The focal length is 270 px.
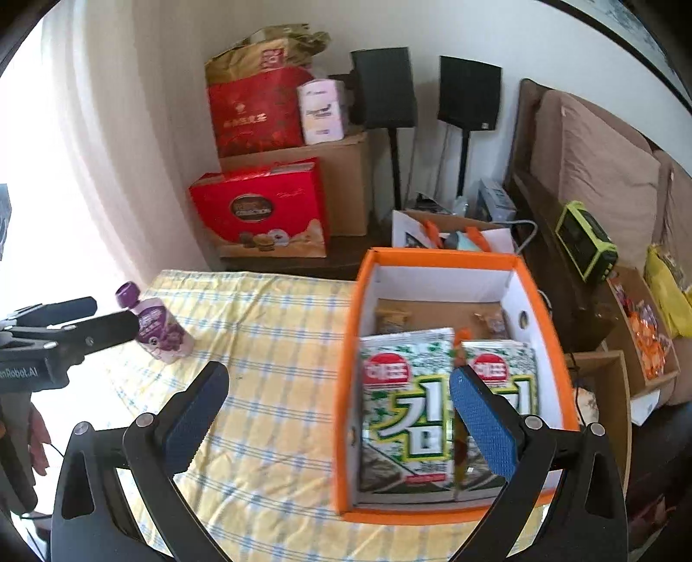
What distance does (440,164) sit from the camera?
0.845 meters

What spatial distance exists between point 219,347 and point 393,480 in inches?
9.51

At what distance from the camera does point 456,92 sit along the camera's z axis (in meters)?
0.547

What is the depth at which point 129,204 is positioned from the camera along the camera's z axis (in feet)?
1.187

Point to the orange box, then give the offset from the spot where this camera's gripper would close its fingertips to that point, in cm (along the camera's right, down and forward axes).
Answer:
(346,368), offset (0.4, 2.4, 6.2)

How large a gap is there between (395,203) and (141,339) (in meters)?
0.805

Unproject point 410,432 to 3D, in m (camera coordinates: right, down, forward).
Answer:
(0.055, 0.113, 0.180)

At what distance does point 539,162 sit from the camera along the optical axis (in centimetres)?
61.6

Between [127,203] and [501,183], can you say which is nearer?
[127,203]

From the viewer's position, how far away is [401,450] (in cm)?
17.6

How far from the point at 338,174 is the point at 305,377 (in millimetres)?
493

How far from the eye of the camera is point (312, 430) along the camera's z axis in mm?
222

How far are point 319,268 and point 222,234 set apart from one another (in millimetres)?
280

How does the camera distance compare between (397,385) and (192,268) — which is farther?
(192,268)

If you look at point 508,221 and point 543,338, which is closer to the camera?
point 543,338

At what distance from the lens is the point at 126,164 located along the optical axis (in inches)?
13.12

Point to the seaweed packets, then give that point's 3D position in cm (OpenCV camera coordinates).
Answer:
(406,411), at (5.2, 9.7, 18.7)

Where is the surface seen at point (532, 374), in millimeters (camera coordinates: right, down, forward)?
(179, 81, 189)

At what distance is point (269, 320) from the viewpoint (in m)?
0.318
